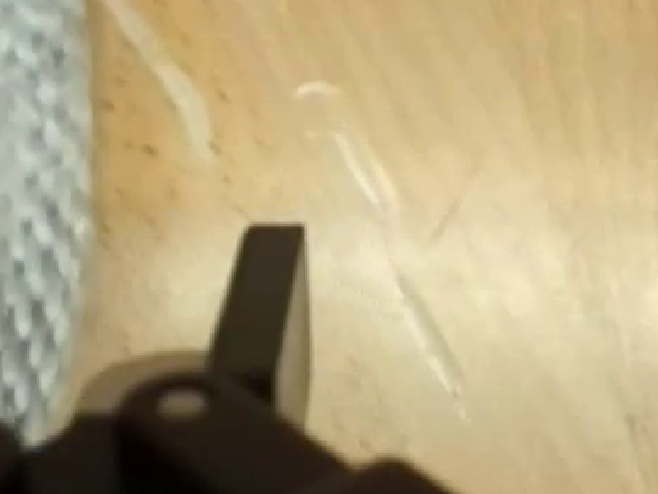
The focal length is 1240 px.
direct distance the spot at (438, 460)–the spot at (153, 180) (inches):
3
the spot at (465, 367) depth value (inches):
10
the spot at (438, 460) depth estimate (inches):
10
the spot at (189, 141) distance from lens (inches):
9
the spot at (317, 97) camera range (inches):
8
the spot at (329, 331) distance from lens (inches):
9
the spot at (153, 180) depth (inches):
9
